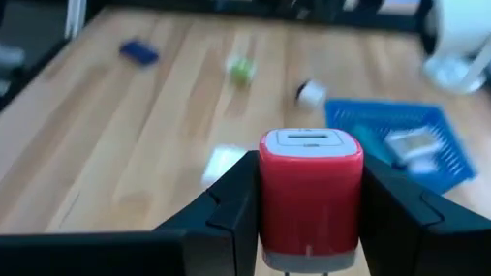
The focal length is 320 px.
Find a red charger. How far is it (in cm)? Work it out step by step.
Location: (309, 156)
Endpoints: (261, 200), (359, 200)
Size in the image = 359 - 261 = 98 px
Real size ≈ 2.7 cm
Depth = focal length · real size / size in the image = 320 · 2.7 / 98 = 8.8 cm
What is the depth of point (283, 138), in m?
0.100
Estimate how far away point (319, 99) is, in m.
0.462
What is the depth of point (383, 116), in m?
0.412
